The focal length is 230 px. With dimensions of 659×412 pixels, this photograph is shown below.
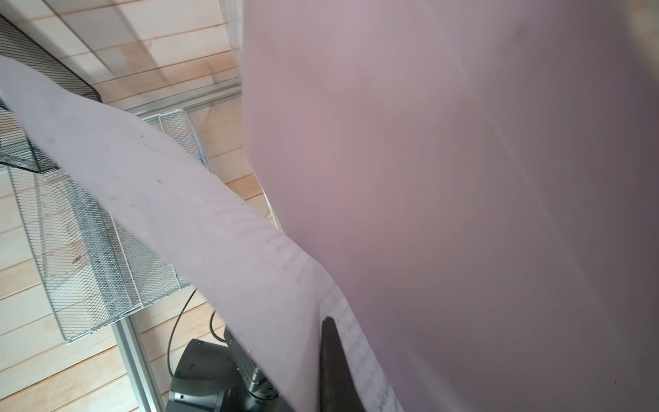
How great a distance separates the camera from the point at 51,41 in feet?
1.19

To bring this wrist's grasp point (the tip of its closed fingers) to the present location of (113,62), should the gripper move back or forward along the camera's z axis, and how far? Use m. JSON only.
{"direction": "forward", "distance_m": 0.339}

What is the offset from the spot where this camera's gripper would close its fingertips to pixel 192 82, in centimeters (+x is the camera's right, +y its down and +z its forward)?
(-28.8, -31.9, 45.8)

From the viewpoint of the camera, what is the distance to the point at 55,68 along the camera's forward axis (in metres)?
0.34

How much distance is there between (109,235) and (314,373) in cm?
63.5

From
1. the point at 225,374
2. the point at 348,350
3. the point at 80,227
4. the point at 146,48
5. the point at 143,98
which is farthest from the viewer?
the point at 143,98

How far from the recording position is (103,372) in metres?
0.52

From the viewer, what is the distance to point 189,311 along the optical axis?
1.832ft

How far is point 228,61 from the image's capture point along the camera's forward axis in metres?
0.54

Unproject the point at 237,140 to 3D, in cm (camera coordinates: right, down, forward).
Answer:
(-20.1, -15.4, 61.4)

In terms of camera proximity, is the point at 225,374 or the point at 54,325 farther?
the point at 54,325

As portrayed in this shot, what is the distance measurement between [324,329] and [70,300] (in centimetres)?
56.1

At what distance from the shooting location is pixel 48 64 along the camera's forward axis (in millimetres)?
329

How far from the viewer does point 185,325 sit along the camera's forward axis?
1.817 feet

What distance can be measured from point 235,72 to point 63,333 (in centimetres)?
58.6

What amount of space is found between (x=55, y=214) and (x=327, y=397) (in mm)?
625

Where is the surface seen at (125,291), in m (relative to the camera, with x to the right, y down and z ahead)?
(-0.411, 0.183, 0.505)

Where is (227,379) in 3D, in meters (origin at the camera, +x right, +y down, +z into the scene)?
(-0.097, 0.189, 0.261)

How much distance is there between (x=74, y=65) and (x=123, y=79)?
0.244ft

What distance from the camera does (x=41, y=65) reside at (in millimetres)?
315

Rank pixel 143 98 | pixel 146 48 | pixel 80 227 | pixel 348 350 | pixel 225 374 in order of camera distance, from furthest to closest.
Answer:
pixel 143 98
pixel 80 227
pixel 146 48
pixel 225 374
pixel 348 350

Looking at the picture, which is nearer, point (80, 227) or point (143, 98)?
point (80, 227)

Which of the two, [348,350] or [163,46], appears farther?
[163,46]

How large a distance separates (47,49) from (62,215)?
0.910 ft

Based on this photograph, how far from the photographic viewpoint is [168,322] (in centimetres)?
54.7

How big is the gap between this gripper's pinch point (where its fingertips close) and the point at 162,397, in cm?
66.4

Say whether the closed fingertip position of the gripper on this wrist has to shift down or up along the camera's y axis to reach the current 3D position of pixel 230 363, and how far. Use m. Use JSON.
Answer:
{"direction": "down", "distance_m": 0.127}
